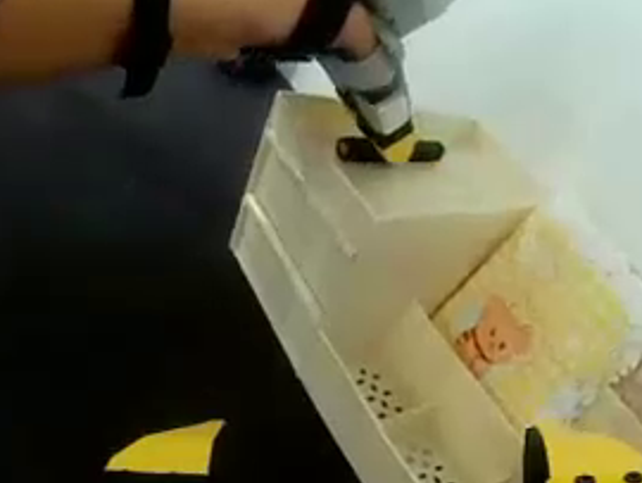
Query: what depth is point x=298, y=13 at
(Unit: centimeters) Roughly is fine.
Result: 21
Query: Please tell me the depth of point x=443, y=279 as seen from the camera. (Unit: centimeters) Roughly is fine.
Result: 35
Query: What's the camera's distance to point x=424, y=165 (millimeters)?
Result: 350
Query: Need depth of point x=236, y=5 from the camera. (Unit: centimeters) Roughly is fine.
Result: 20
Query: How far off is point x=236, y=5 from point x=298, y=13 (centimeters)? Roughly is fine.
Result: 3
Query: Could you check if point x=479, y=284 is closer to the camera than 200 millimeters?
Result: no
